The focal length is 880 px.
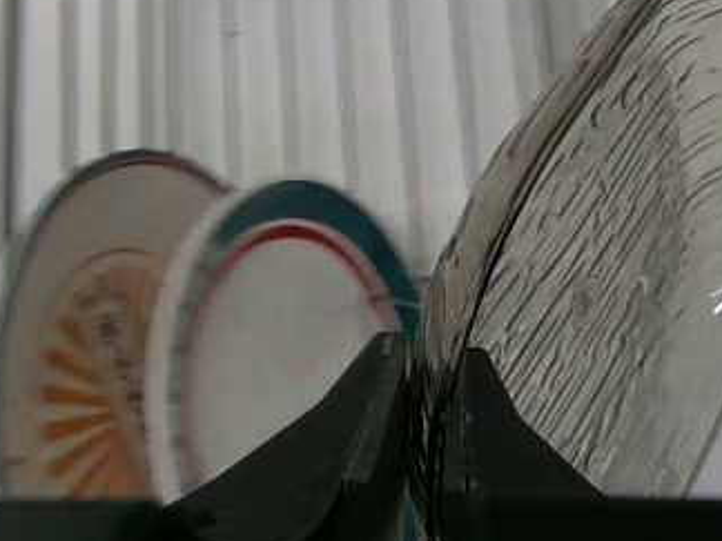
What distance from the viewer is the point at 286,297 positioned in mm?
360

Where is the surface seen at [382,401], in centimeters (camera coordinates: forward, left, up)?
(11.0, -0.3, -1.6)

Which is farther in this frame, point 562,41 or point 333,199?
point 562,41

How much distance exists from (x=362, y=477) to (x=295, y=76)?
0.41 m

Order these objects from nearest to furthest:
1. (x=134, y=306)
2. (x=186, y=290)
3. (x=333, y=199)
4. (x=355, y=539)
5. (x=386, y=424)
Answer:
(x=355, y=539), (x=386, y=424), (x=186, y=290), (x=134, y=306), (x=333, y=199)

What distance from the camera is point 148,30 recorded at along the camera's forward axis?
0.50m

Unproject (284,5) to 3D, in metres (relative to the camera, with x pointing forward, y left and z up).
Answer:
(0.488, 0.041, 0.146)

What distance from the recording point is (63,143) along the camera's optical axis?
49.6 cm

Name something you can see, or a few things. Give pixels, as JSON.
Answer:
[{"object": "ribbed translucent grey plate", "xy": [633, 241]}]

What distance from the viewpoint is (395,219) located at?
0.45 m

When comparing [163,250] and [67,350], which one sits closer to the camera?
[67,350]

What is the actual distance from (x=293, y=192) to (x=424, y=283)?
0.11 meters

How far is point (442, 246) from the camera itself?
445 millimetres

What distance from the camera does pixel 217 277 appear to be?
0.32 metres

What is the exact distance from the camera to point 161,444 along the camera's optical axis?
27.9cm

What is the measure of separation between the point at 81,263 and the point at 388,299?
0.445ft

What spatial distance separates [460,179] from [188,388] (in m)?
0.21

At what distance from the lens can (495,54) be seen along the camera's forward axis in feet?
1.51
